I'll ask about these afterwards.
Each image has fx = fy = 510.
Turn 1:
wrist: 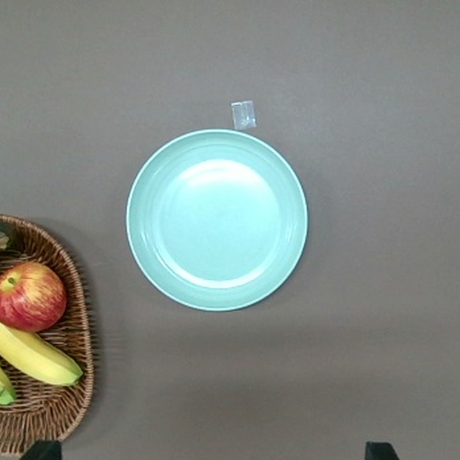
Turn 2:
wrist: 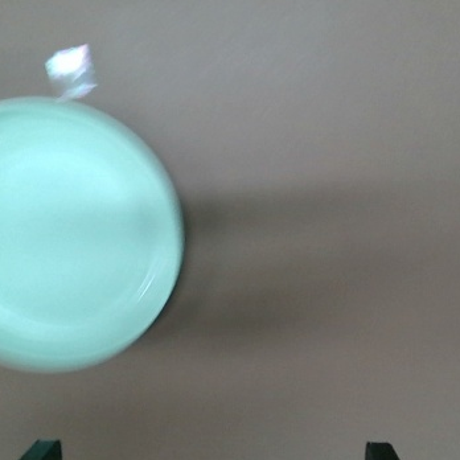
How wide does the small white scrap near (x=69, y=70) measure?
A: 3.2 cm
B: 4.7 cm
A
